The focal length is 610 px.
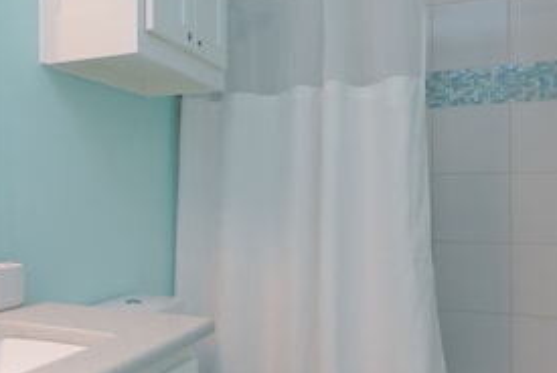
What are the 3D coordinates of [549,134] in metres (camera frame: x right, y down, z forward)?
(0.99, -0.19, 2.59)

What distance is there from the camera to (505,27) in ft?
8.69

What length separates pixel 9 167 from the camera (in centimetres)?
132

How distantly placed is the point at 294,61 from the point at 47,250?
44.7 inches

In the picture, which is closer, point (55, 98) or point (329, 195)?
point (55, 98)

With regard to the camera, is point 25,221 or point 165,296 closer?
point 25,221

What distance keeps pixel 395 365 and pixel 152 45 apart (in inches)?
49.2

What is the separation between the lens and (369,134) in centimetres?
207

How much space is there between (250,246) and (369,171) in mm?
483

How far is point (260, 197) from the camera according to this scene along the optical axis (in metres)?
2.19

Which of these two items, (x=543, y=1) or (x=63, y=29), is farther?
(x=543, y=1)

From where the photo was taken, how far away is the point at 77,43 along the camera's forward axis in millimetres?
1399

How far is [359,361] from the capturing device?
2054mm

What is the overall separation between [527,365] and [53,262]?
6.36 feet

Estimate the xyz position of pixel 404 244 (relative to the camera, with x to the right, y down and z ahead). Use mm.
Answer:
(370, 183, 2003)

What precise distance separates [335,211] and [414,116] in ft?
1.25

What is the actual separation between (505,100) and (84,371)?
2.25 metres

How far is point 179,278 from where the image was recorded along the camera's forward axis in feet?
7.13

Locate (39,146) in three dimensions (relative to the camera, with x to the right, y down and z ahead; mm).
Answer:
(-595, -100, 1428)

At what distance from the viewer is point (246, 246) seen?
2.18 m

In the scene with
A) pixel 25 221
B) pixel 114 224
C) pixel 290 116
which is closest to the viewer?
pixel 25 221

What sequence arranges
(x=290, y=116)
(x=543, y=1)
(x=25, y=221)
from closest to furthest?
(x=25, y=221) < (x=290, y=116) < (x=543, y=1)

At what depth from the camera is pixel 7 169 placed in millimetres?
1319
